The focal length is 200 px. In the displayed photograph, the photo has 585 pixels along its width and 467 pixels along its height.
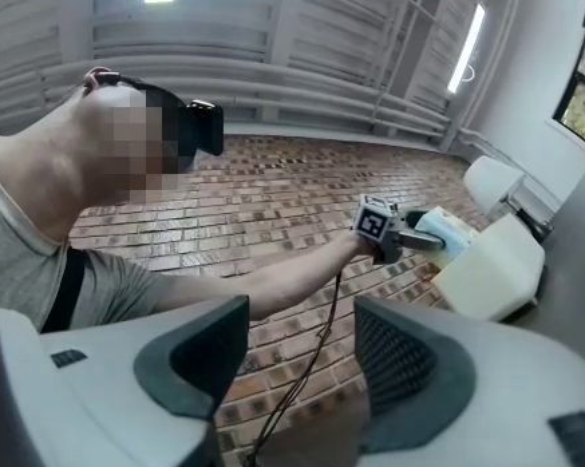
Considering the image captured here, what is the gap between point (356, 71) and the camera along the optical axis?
1478 mm

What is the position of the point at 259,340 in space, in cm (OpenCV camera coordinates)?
(-8.7, 28.1, 50.9)

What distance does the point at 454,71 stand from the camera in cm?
159.8

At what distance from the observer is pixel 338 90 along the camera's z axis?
138.0cm

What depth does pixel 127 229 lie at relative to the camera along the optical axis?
60.6 cm

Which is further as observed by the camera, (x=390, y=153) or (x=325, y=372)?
(x=390, y=153)

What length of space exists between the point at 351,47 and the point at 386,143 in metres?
0.97

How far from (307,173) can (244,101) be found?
2.328 ft

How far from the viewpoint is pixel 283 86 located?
1.19 m

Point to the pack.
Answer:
(451, 229)

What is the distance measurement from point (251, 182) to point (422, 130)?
222.0 cm

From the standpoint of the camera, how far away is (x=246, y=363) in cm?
46.7

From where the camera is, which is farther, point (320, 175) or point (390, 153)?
point (390, 153)

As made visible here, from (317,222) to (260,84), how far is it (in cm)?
103.4

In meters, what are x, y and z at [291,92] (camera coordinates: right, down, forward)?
(-0.015, -0.996, 1.226)

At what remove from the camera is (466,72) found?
157.1cm

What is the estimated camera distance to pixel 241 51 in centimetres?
110.7

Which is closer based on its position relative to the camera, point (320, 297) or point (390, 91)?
point (320, 297)
